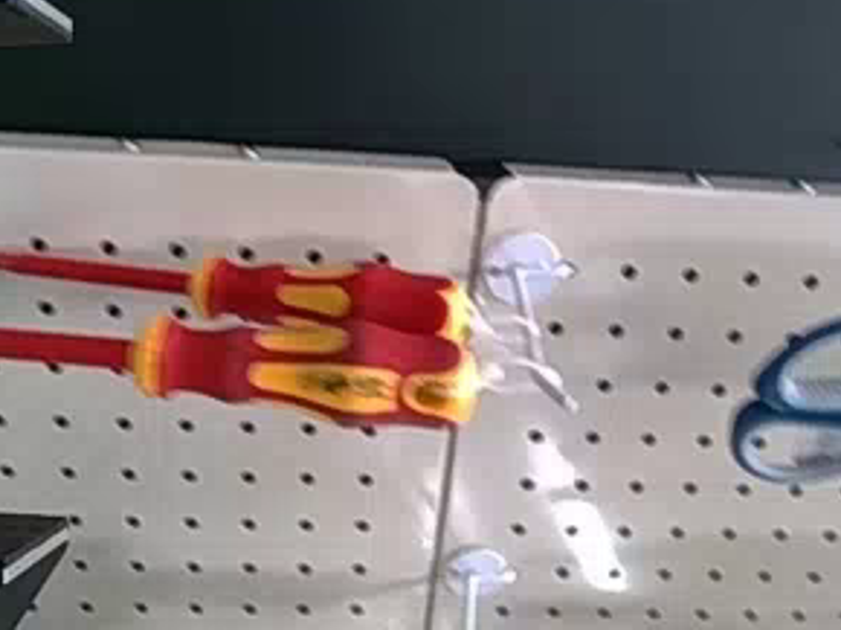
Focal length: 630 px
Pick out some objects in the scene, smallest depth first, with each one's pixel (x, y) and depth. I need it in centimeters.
1. white plastic hook: [520, 268], 27.7 cm
2. white plastic hook: [474, 573], 33.7 cm

